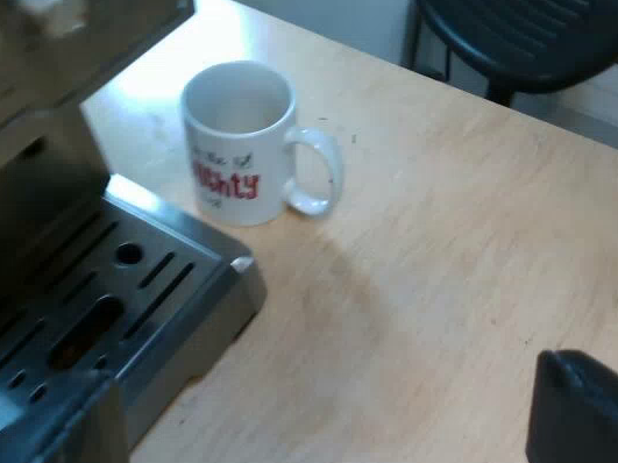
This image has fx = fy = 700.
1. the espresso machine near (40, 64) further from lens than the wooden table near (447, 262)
No
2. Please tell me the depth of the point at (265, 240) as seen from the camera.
About 528 millimetres
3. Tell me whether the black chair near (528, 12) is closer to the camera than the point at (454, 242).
No
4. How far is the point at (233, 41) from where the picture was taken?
About 686 millimetres
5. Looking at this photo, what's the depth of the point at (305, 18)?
About 1534 millimetres
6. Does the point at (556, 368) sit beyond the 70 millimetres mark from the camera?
Yes
